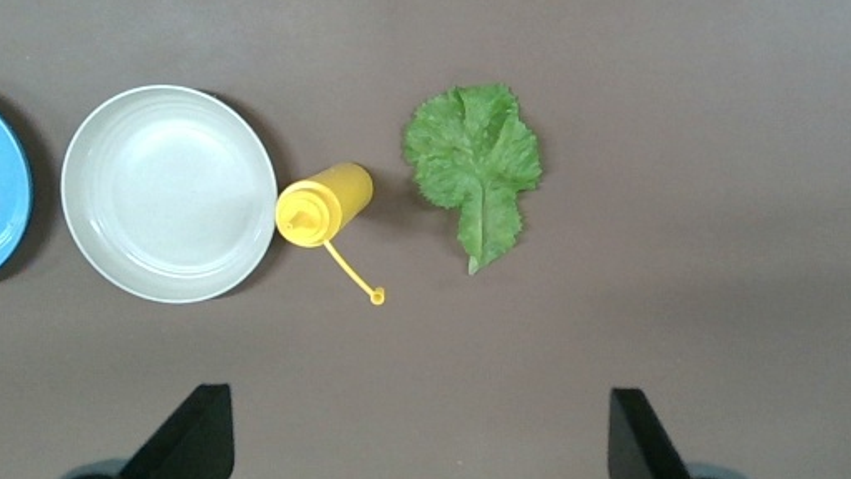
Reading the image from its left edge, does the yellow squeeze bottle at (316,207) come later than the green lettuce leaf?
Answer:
No.
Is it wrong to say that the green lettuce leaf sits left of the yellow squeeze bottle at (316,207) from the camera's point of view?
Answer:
Yes.
